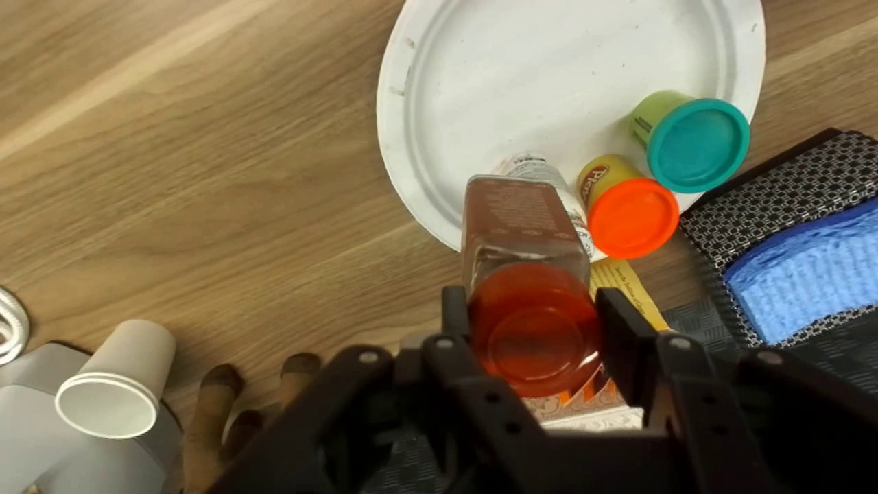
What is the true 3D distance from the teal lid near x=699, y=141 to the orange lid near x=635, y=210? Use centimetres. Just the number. 5
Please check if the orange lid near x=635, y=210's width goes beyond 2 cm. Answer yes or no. Yes.
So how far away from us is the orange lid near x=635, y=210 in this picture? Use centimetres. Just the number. 29
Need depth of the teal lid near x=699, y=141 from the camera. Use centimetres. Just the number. 27
